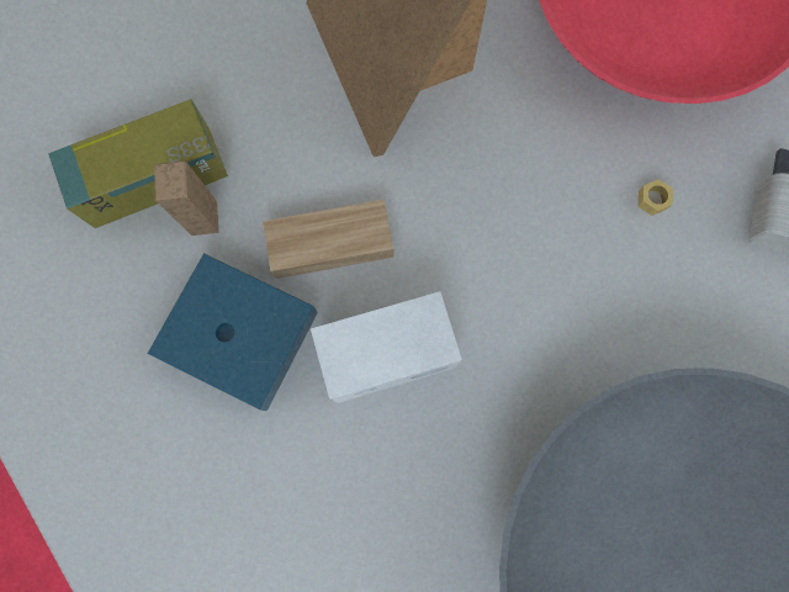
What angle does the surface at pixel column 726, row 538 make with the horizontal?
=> 0°
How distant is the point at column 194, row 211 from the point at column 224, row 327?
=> 6 cm
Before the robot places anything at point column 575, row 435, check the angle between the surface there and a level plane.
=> 59°
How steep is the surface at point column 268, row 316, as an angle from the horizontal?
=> 0°
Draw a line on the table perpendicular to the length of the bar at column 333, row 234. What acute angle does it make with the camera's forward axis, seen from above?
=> 11°
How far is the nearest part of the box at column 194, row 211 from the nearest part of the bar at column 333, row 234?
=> 3 cm
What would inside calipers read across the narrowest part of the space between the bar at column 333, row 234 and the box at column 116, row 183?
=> 4 cm
